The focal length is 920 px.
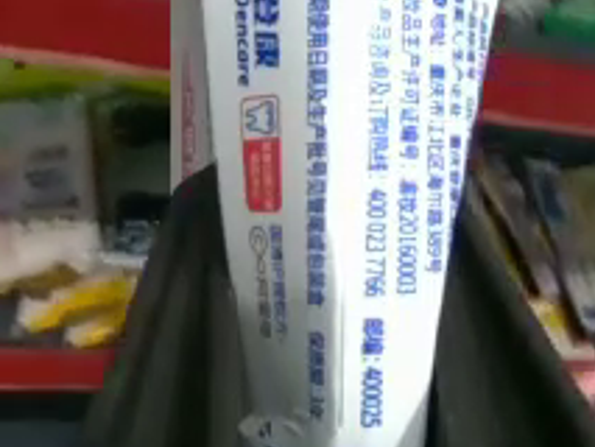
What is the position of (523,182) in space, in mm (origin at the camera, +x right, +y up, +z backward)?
(253, 45, -1085)

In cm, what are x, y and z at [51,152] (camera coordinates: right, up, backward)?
(-21.7, 6.0, -78.2)

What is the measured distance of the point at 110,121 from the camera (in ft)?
2.659

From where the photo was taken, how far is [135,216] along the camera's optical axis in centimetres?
74.9

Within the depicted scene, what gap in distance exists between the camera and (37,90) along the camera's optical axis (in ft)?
2.723

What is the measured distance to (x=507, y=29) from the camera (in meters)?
0.538

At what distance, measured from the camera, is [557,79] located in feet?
1.796

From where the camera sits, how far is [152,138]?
0.804m

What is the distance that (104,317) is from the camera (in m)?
0.767

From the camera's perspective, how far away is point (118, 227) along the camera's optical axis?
0.744 meters

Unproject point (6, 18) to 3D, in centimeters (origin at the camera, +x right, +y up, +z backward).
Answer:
(-13.6, 9.4, -41.5)

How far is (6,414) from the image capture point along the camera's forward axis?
1.102 meters
